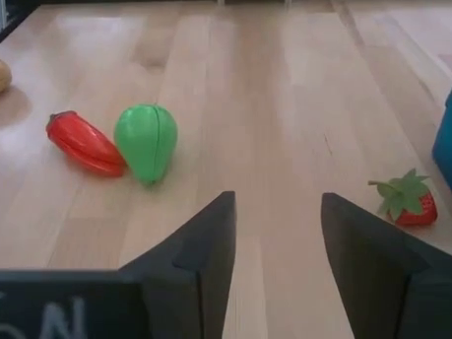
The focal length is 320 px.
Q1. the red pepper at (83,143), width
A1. Around 33 millimetres across.

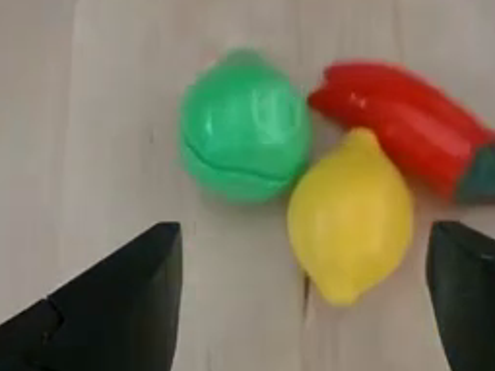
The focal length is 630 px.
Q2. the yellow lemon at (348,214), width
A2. Around 45 millimetres across.

